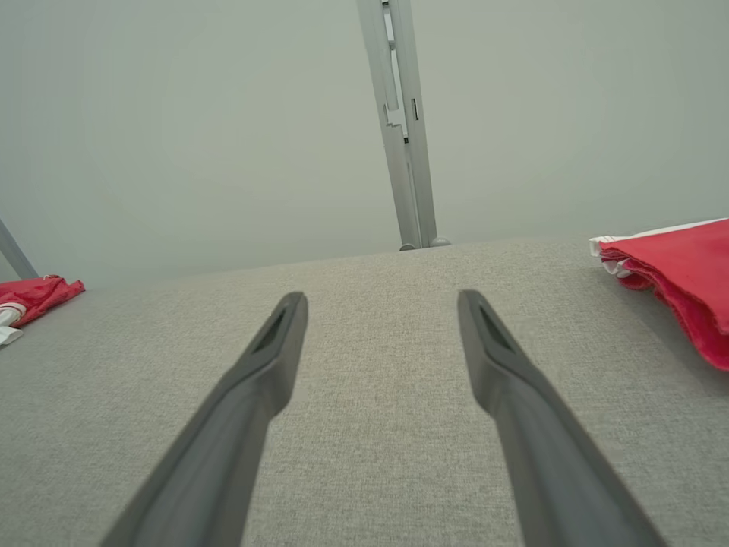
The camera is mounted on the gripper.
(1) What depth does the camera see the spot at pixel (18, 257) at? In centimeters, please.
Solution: around 96.0 cm
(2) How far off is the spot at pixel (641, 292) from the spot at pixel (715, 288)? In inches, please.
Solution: around 3.3 in
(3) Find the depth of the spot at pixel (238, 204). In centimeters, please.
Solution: around 78.2 cm
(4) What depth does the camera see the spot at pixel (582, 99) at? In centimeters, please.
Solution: around 59.0 cm
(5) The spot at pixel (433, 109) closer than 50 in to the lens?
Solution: yes
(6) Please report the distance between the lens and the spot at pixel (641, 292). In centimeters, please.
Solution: around 29.7 cm
